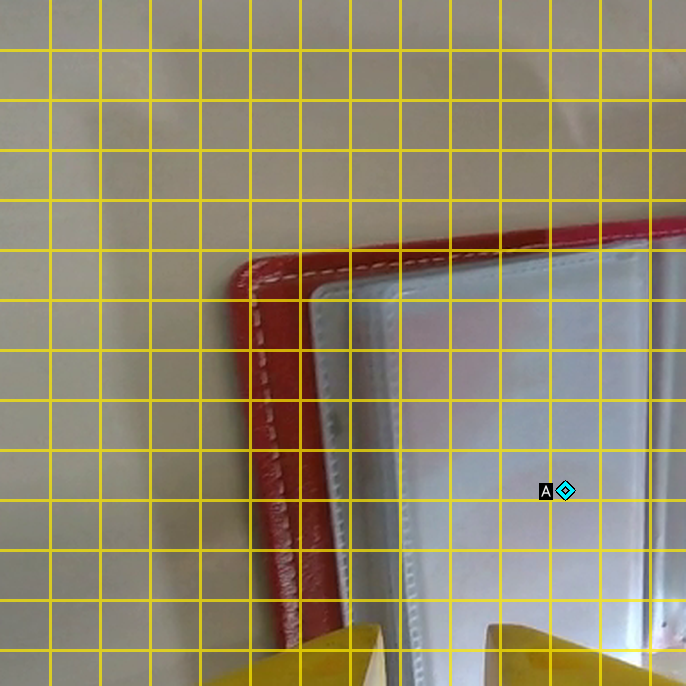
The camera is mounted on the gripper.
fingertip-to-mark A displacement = right by 1.0 in / up by 0.0 in / forward by 1.6 in
